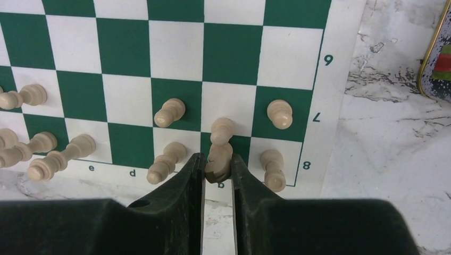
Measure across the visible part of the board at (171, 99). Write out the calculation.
Real span: about 21.6 cm
Edges: (48, 99), (341, 99)
Span in the image = 341 - 48 = 293 px
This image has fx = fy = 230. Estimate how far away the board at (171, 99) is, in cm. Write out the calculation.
Distance = focal length * real span / span in the image = 230 * 21.6 / 293 = 17.0 cm
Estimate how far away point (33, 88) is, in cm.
16.9
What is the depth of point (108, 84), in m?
0.167
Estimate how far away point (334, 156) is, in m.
0.165
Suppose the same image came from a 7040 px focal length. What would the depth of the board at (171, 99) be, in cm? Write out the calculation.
Distance = focal length * real span / span in the image = 7040 * 21.6 / 293 = 519.0 cm
